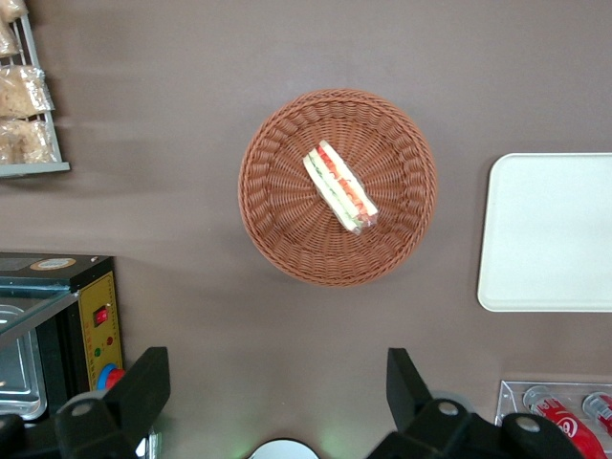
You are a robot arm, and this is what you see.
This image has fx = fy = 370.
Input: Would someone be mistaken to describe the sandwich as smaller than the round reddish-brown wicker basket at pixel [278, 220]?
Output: No
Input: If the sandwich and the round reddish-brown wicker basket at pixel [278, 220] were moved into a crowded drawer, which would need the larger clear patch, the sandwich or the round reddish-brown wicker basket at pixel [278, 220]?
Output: The round reddish-brown wicker basket
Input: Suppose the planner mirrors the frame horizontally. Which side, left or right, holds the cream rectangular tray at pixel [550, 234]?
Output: Left
